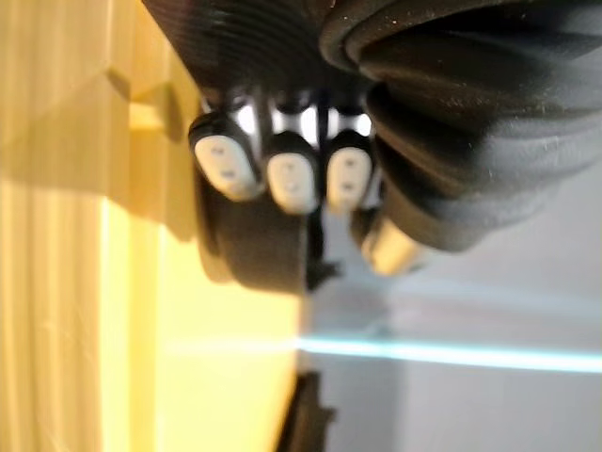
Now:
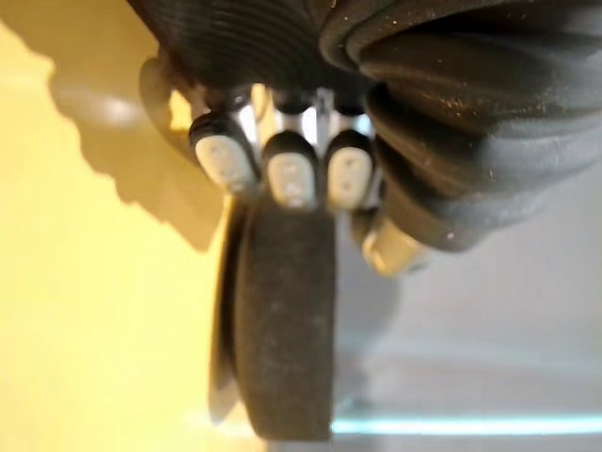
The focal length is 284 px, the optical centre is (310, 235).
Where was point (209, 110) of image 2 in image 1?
on the gripper
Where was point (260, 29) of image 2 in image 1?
on the gripper
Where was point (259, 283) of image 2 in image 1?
hidden
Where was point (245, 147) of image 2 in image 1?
on the gripper
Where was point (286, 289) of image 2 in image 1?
hidden
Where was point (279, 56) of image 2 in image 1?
on the gripper
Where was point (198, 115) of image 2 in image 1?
on the gripper
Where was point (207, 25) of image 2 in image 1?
on the gripper
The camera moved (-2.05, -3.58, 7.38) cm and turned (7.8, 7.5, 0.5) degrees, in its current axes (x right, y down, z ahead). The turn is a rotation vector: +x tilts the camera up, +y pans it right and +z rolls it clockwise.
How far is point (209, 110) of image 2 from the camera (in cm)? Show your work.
Match in image 1: it moves with the camera, so can't triangulate
Depth: about 9.4 cm
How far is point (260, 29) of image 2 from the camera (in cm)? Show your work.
Match in image 1: it moves with the camera, so can't triangulate
Depth: about 7.4 cm
